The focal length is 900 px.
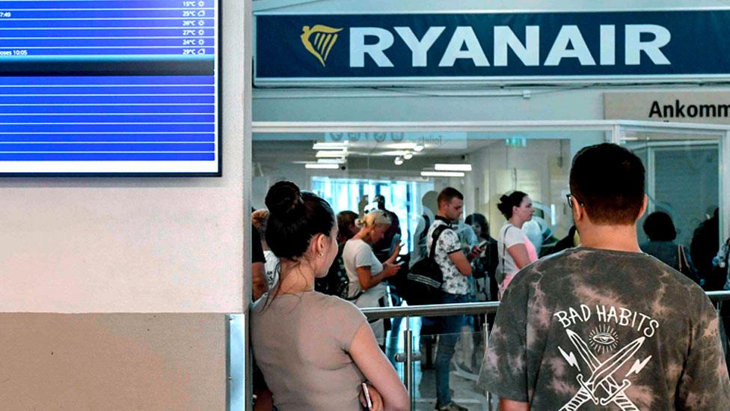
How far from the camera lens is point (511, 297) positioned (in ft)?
7.23

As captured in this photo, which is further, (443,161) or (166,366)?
(443,161)

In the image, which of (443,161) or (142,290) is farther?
(443,161)

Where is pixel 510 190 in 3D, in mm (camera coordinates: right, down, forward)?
(1207, -124, 7496)

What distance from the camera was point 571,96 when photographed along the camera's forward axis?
36.3 feet

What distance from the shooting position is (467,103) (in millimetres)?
11102

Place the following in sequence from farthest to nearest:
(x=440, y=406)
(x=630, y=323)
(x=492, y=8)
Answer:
(x=492, y=8) → (x=440, y=406) → (x=630, y=323)

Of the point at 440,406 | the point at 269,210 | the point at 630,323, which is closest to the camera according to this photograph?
the point at 630,323

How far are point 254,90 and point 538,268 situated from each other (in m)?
9.13

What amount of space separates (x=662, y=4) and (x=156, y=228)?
965cm

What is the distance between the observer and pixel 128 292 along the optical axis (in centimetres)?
267

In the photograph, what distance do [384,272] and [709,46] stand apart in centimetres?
642

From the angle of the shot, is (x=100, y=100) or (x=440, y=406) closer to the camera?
(x=100, y=100)

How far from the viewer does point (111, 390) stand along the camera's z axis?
2670 millimetres

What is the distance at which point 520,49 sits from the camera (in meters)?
10.9

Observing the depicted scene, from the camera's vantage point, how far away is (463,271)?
22.0 ft

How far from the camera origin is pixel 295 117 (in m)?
11.2

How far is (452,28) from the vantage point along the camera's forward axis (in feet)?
35.6

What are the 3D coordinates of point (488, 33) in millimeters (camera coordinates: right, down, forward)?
(1478, -2066, 10852)

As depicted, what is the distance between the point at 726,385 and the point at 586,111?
9236 millimetres

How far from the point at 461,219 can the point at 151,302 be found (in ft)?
16.0

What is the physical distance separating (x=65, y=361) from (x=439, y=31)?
28.7 ft

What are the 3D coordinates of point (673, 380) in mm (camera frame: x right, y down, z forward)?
(717, 407, 2100)
